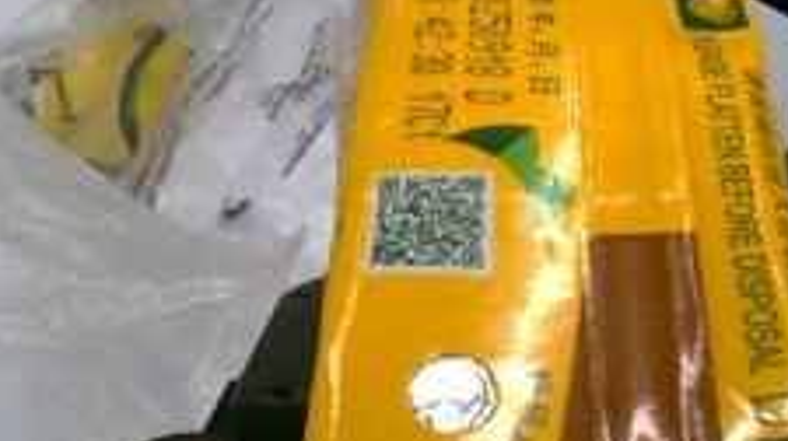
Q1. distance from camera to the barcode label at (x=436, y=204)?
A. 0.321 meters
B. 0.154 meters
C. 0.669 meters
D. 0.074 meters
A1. D

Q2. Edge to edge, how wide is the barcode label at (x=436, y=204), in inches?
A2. 0.5 inches

